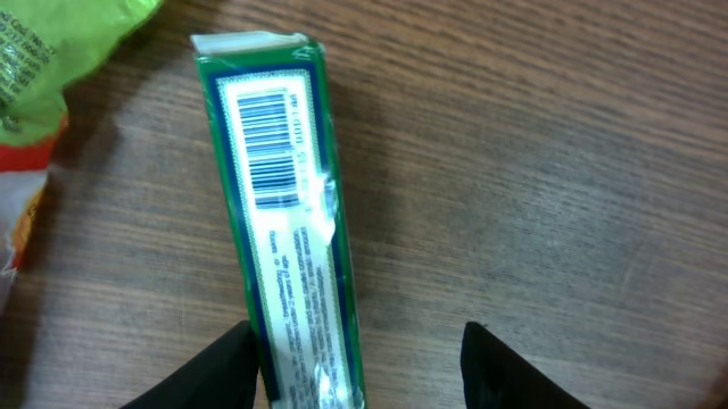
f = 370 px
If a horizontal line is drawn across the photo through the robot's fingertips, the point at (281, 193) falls above it.
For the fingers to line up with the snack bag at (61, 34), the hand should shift 6.3cm left.
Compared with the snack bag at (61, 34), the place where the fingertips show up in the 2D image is lower.
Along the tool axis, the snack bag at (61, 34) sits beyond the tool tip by 1.3cm.
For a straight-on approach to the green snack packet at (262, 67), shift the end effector 1.8cm left and 6.6cm up.
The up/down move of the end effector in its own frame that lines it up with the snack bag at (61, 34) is 7.2cm up.
